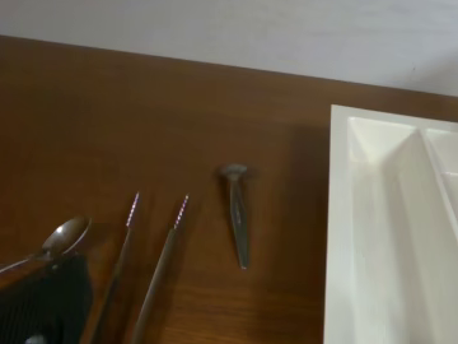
| distance, fingertips to the spoon near (65, 236) | 27.2 cm |
